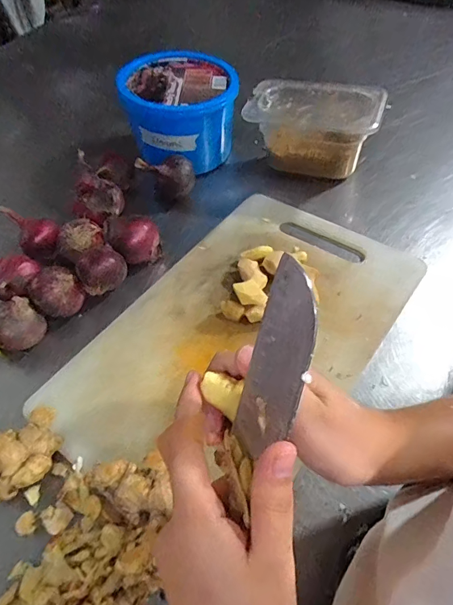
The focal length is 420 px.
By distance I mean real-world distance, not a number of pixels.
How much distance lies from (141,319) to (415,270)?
0.32m

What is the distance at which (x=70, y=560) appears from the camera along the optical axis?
1.065 ft

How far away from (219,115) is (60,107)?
2.850 feet

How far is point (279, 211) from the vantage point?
565 millimetres

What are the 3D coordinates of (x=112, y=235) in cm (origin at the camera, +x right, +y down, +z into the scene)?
(-13.9, -8.1, 51.2)

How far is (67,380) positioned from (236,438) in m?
0.26

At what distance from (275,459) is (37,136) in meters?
1.40

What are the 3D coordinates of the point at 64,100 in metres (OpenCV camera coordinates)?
(-0.477, -0.596, 1.237)

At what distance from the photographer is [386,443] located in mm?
239

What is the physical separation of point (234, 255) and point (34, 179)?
114.2cm

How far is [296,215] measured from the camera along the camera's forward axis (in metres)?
0.56

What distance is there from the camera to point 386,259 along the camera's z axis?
0.50 m

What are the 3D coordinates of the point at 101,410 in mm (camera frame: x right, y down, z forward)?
(-120, 104, 405)

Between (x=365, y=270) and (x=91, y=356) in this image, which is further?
(x=365, y=270)

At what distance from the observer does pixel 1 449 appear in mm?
365

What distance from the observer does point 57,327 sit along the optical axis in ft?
1.57

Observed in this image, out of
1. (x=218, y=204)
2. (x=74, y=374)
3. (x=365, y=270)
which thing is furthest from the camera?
(x=218, y=204)

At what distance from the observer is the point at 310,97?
0.59 m

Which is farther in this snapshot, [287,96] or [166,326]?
[287,96]

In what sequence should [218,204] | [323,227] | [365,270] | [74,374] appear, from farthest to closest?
[218,204] > [323,227] > [365,270] > [74,374]

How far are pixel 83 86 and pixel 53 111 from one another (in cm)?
12.7

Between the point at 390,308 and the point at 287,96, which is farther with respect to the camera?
the point at 287,96

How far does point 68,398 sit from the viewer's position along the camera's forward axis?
0.41 metres
